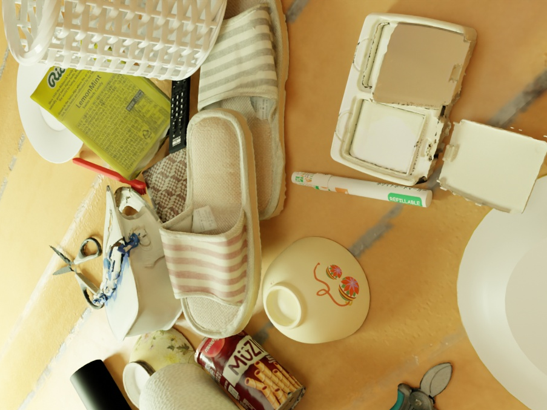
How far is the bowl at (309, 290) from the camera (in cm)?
59.2
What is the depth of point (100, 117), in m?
0.702
